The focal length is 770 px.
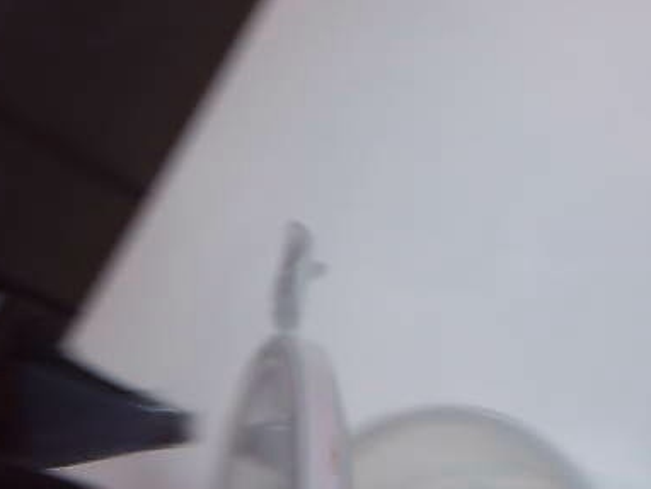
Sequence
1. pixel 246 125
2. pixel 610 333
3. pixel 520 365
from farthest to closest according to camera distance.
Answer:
pixel 246 125
pixel 520 365
pixel 610 333

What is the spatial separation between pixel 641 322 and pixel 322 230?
10.07 inches

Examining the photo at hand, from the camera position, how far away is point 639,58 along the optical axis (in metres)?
0.341

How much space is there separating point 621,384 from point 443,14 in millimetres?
318

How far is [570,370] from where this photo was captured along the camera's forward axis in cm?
28.7

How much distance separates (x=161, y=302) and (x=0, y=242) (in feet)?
2.949

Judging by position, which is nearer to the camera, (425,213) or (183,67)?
(425,213)

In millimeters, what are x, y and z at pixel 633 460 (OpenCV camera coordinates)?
(102, 72, 248)

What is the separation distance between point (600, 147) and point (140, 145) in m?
1.272

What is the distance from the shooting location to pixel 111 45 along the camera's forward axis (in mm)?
1462

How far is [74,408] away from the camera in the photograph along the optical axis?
11.97 inches

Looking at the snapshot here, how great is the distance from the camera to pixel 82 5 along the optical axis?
143.0 cm

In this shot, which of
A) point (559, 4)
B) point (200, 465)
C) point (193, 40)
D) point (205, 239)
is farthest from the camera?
point (193, 40)

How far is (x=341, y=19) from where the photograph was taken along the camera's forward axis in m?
0.646

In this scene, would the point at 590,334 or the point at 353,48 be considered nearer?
the point at 590,334

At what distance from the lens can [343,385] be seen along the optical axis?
39.8cm

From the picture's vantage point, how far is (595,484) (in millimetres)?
254

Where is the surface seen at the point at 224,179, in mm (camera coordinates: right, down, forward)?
(-87, -56, 681)

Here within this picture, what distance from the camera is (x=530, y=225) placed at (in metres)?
0.344

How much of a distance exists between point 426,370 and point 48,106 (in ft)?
4.080

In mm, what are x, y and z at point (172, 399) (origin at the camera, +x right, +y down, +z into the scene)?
(-105, 108, 547)

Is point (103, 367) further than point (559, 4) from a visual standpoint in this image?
Yes

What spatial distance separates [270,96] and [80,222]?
891 mm
